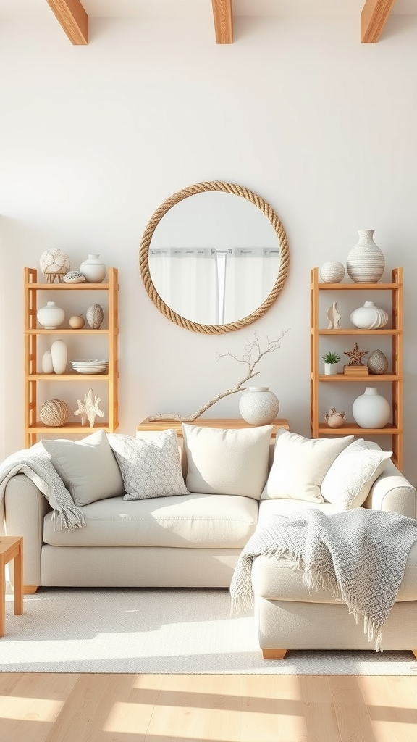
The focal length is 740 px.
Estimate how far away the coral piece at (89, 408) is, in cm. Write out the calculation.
Edges: (75, 416), (97, 396)
Real size ≈ 19.0 cm
Size in the image = √((97 − 75)² + (416 − 396)²) = 30 px
Depth = focal length × real size ÷ size in the image = 740 × 19.0 ÷ 30 = 468.7 cm
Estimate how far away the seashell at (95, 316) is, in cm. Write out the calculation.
Edges: (94, 303), (94, 329)
Real size ≈ 16.8 cm
Size in the image = 329 − 303 = 26 px
Depth = focal length × real size ÷ size in the image = 740 × 16.8 ÷ 26 = 478.2 cm
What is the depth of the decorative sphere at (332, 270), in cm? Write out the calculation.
Edges: (319, 272), (345, 272)
Real size ≈ 15.8 cm
Size in the image = 345 − 319 = 26 px
Depth = focal length × real size ÷ size in the image = 740 × 15.8 ÷ 26 = 449.7 cm
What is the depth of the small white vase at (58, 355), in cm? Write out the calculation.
Edges: (59, 340), (59, 374)
Real size ≈ 22.2 cm
Size in the image = 374 − 340 = 34 px
Depth = focal length × real size ÷ size in the image = 740 × 22.2 ÷ 34 = 483.2 cm
